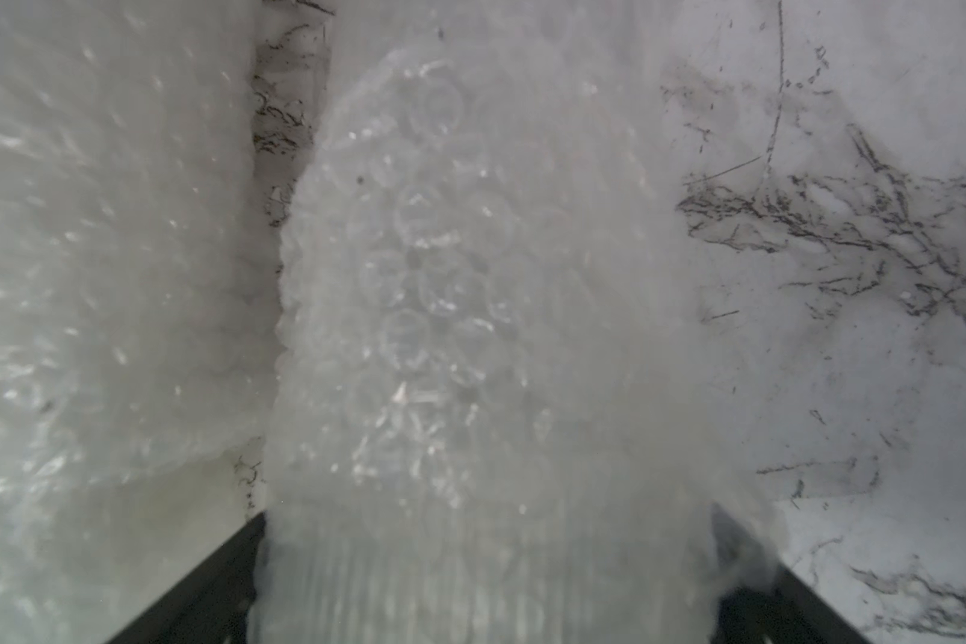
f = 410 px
Operator: What left/right and up/down correction puts the bubble wrap at x=100, y=307 dead ahead of the jaws? Give it in cm. Positive means right and up.
Robot: -7.0, +5.5
